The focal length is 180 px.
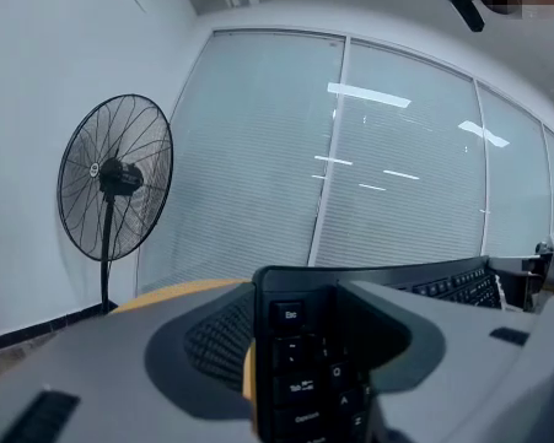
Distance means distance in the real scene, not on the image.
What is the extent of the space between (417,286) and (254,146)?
38.16 inches

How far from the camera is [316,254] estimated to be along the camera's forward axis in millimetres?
917

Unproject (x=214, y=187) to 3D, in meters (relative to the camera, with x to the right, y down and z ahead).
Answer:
(-0.341, -0.181, 0.975)

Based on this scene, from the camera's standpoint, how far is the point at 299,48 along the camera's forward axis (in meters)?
0.867

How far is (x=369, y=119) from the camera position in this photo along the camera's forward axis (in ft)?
2.771

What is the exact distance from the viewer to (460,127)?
2.467 feet

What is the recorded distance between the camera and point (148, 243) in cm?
103.3

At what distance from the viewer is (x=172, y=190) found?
1.007 meters

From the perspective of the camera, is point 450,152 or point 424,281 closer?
point 424,281

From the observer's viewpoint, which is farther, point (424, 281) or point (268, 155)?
point (268, 155)

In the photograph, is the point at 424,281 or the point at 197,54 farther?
the point at 197,54

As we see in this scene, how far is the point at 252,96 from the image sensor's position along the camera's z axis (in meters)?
0.924

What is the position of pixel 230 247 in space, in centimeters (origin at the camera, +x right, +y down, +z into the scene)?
(-24.5, 13.7, 97.3)

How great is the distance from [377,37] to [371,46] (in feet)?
0.357

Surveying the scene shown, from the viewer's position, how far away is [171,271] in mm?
1016

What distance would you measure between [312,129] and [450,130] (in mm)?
883

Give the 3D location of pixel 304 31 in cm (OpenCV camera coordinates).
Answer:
(15.0, -125.0, 84.1)

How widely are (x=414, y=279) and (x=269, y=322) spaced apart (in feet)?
0.320

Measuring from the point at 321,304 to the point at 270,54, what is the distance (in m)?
1.351

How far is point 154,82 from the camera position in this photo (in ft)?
2.761

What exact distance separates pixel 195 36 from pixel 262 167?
1182 millimetres
